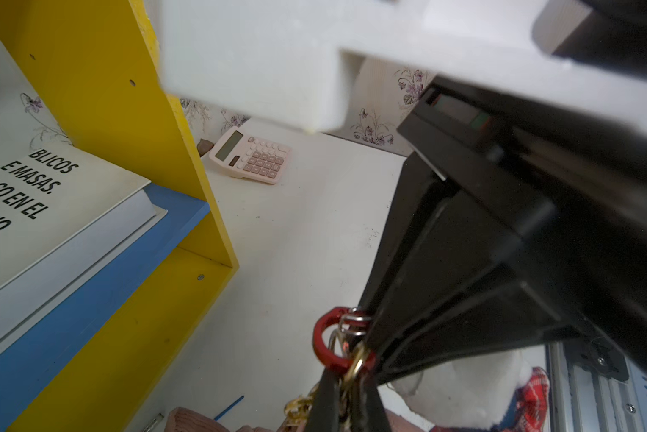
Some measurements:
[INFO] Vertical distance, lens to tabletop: 15 inches
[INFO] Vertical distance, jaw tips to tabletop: 11 inches
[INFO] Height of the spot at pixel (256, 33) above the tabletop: 15 inches
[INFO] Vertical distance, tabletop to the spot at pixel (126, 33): 12 inches
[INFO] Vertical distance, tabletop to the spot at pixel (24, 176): 7 inches
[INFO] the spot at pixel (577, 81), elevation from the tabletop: 15 inches
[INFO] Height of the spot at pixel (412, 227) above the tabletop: 13 inches
